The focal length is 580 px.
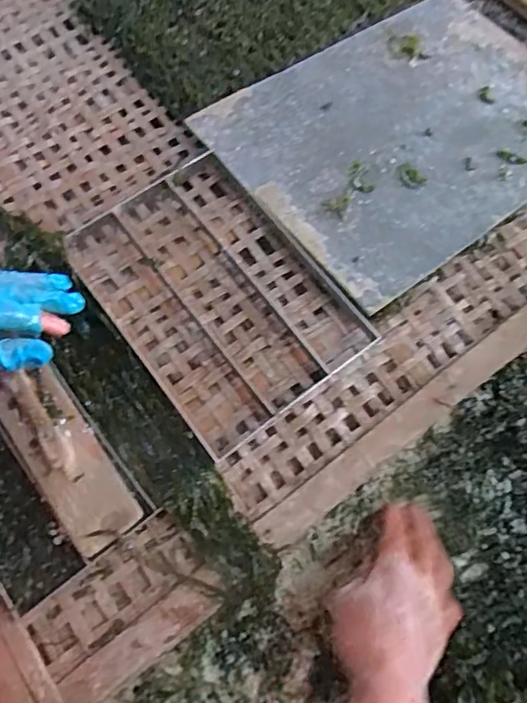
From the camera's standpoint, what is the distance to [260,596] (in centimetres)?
48.5

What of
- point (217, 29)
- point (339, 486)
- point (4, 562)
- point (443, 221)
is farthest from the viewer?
point (217, 29)

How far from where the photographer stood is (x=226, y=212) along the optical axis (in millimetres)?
572

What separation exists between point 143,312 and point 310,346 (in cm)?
15.5

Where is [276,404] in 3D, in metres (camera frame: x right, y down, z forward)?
(0.011, 0.046, 0.517)

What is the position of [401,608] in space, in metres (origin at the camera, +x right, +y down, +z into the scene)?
(0.097, 0.180, 0.432)

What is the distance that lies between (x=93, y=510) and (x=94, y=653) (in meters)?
0.102

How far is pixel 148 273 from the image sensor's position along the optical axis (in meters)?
0.541

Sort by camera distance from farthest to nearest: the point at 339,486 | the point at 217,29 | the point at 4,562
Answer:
the point at 217,29 > the point at 339,486 > the point at 4,562

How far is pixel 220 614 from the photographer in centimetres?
46.4

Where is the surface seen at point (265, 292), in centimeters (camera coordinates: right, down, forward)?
(0.1, -5.6, 54.6)

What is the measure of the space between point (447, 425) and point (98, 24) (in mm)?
591

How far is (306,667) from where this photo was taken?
0.484 metres

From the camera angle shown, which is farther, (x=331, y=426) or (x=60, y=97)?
(x=60, y=97)

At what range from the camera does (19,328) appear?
43.4cm

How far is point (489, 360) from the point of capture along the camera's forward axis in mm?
559

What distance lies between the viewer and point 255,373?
0.520 metres

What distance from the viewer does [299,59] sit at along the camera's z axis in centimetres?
64.0

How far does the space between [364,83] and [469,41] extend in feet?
0.532

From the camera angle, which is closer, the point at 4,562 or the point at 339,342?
the point at 4,562

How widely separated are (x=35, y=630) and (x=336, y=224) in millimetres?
423

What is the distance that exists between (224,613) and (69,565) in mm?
125
